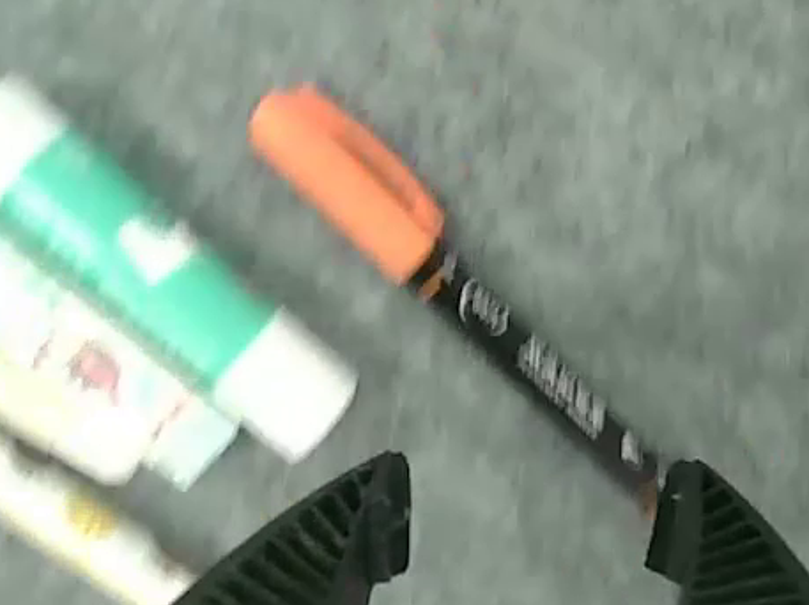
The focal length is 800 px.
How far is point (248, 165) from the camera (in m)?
0.165
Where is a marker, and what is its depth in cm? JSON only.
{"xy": [36, 499], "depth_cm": 15.7}
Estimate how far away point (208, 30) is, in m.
0.159
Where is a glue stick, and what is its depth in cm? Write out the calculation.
Location: (62, 200)
Opposite edges: (107, 312), (183, 226)
Span in the image = √((183 - 107)² + (312 - 226)²) = 115 px
Physical span ≈ 2.1 cm
Depth = focal length × physical span / span in the image = 800 × 2.1 / 115 = 14.6 cm
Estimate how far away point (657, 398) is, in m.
0.191
